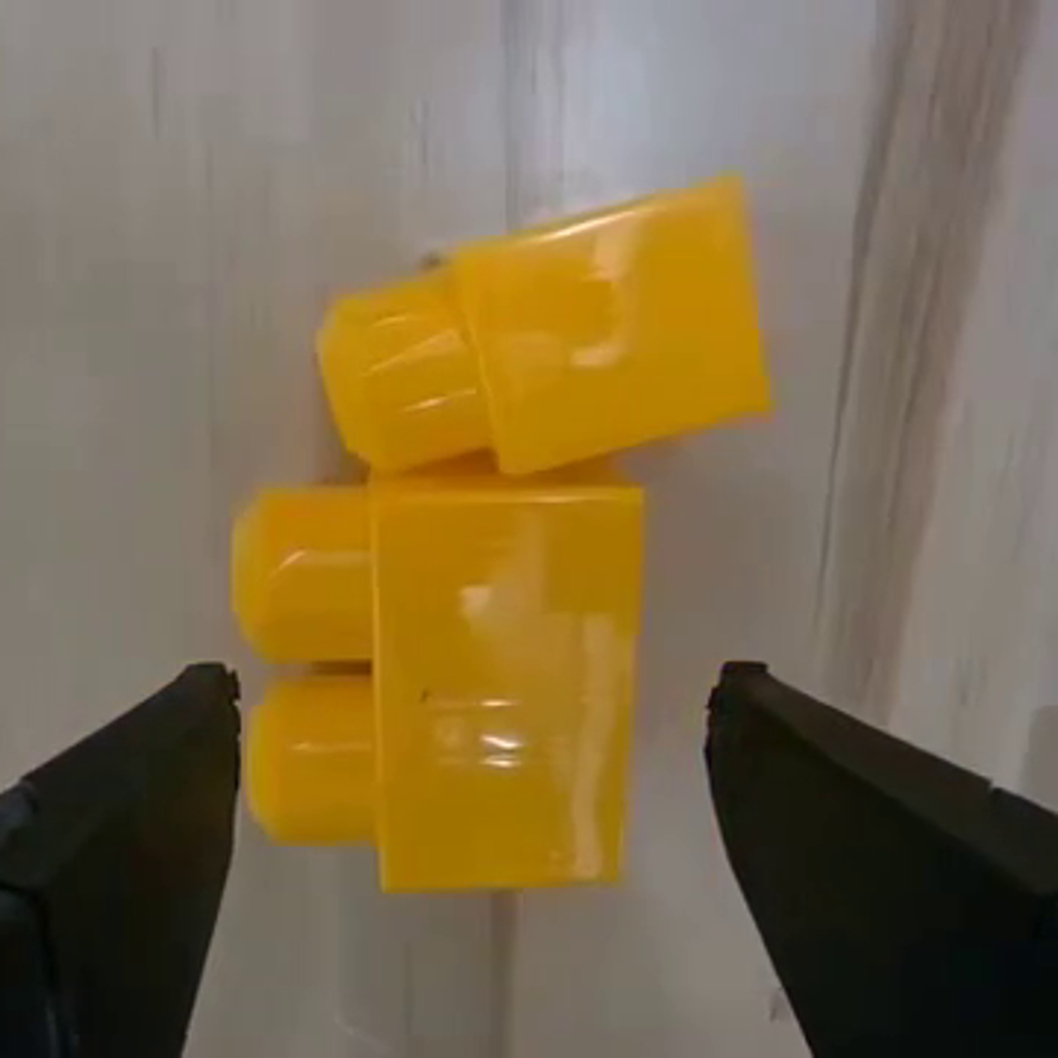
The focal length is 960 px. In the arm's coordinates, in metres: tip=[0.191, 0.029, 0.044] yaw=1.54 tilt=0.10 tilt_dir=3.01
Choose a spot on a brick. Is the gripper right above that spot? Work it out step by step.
Brick: at (454, 706)
Spot straight below the gripper: (460, 627)
Gap right in the picture: about -0.001 m
Gap up in the picture: about -0.012 m
Picture right, in the arm's axes = (cos(yaw), sin(yaw)) = (cos(1.54), sin(1.54)) = (0.031, 1.000)
Picture up, in the arm's axes = (-sin(yaw), cos(yaw)) = (-1.000, 0.031)
Move = gap right * picture right + gap up * picture up = -0.001 * (0.031, 1.000) + (-0.012) * (-1.000, 0.031) = (0.012, -0.001) m
Target = tip + move = (0.191, 0.029) + (0.012, -0.001) = (0.203, 0.028) m
Length of the move = sqrt(0.012^2 + (-0.001)^2) = 0.012 m
Lined up (within 0.02 m)? 0.012 < 0.02, so yes
